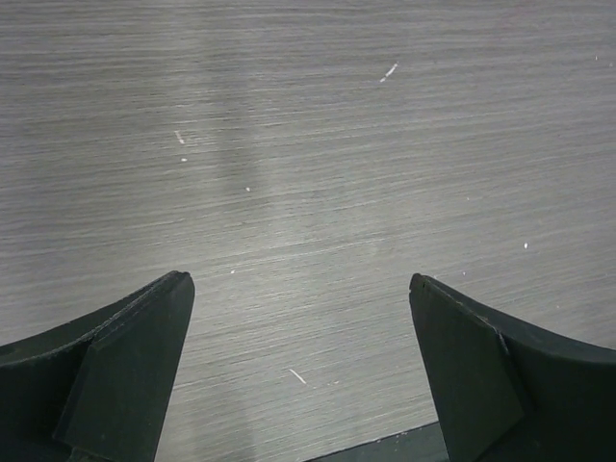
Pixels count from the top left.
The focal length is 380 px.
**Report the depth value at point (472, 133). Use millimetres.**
~363 millimetres

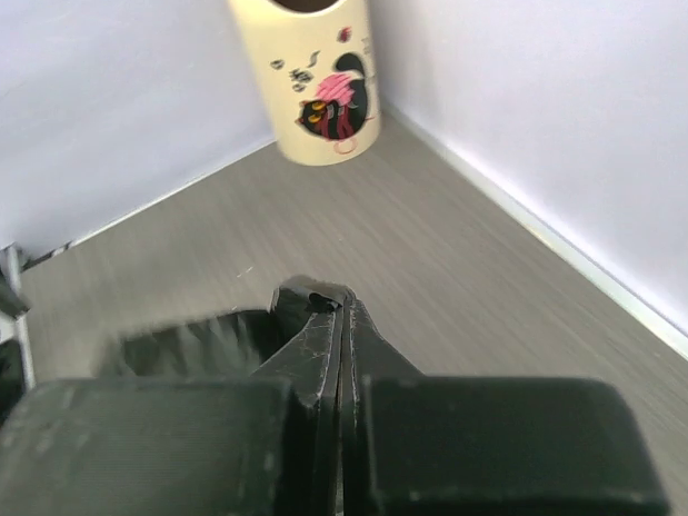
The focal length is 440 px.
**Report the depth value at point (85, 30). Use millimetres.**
~615 millimetres

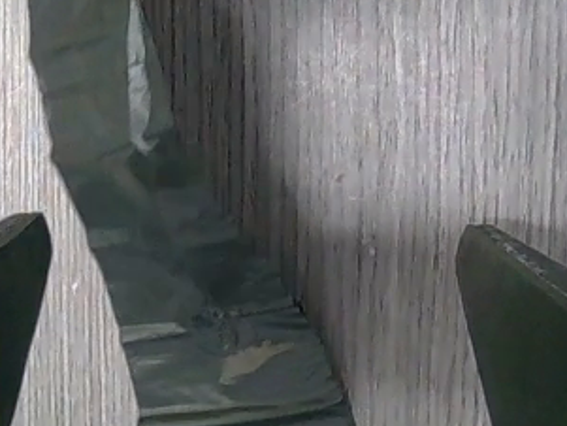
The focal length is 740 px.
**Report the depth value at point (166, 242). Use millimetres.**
~175 millimetres

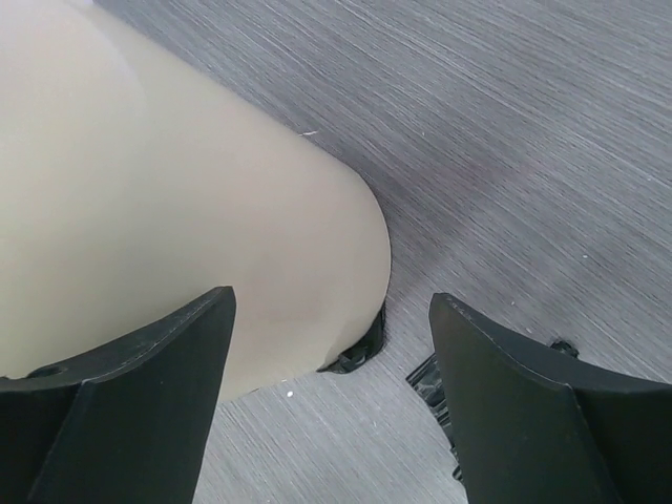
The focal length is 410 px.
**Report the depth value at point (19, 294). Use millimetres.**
~108 millimetres

